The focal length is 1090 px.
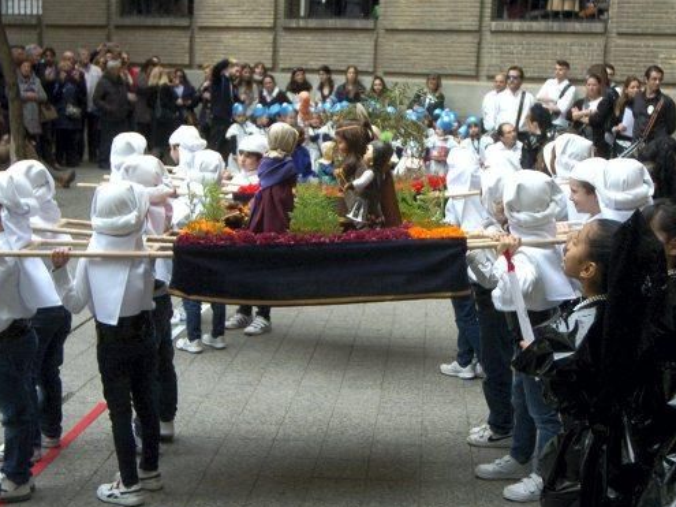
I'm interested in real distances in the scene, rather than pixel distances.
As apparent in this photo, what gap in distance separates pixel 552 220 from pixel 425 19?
1388 centimetres

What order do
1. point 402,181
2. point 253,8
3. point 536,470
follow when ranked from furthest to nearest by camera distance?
point 253,8
point 402,181
point 536,470

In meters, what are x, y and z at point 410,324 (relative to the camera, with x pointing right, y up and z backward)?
(0.65, -0.64, -9.77)

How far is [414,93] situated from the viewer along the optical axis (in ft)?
58.0

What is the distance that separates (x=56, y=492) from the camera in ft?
19.3

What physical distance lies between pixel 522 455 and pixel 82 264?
8.46 feet

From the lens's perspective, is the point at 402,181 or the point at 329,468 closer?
the point at 329,468

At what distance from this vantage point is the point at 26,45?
23677 millimetres

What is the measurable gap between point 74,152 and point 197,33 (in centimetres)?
332

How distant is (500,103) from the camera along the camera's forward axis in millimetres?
15358

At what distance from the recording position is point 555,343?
4034mm

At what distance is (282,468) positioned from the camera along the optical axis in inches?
244

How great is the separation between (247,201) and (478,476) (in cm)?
293

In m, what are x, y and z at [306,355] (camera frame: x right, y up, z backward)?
(-0.24, -0.80, -8.59)

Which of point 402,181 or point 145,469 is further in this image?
point 402,181

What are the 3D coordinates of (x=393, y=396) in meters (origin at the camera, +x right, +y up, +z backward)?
(0.39, -0.99, -7.54)

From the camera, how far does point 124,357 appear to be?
5.61 m

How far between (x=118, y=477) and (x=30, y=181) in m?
1.73

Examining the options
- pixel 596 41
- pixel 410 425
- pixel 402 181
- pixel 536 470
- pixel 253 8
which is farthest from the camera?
pixel 253 8

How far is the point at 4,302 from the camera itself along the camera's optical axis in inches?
219

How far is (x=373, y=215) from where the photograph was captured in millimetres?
6979

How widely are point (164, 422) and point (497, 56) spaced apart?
42.9ft

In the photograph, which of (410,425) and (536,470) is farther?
(410,425)
